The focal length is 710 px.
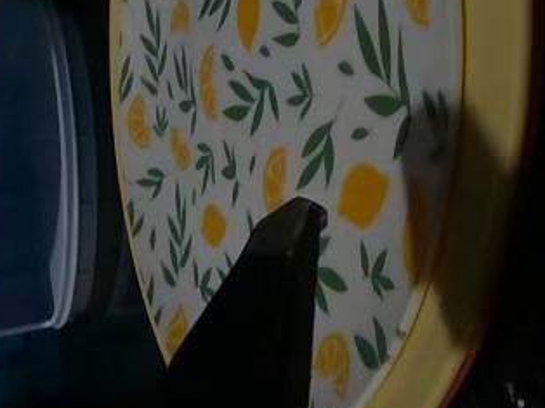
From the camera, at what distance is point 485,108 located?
95 millimetres

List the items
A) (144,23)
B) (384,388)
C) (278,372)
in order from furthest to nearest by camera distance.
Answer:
1. (144,23)
2. (384,388)
3. (278,372)

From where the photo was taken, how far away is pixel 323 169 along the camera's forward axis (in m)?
0.154

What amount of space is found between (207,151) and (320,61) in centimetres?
7.2

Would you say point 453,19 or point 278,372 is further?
point 453,19

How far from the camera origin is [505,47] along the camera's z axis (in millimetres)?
90

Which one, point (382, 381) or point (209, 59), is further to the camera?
point (209, 59)

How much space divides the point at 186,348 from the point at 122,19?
0.210m

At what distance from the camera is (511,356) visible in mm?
128

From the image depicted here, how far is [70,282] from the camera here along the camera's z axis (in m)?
0.419

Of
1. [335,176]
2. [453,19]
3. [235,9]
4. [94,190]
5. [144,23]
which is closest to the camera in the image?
[453,19]

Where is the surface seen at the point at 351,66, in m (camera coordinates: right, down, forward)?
(0.016, -0.028, 0.141)

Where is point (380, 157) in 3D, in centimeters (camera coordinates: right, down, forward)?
(2.1, -0.9, 13.2)

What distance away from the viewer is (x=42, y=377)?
1.814 ft

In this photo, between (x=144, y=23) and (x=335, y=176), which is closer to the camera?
(x=335, y=176)

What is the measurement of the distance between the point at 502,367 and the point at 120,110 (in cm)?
19.0

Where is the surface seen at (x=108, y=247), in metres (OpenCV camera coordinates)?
(-0.090, 0.023, 0.413)

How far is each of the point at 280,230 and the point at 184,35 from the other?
141 mm

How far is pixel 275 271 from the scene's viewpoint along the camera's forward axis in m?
0.090

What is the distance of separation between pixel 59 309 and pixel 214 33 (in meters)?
0.280

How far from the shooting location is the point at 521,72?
0.088 metres

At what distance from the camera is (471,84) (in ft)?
0.318
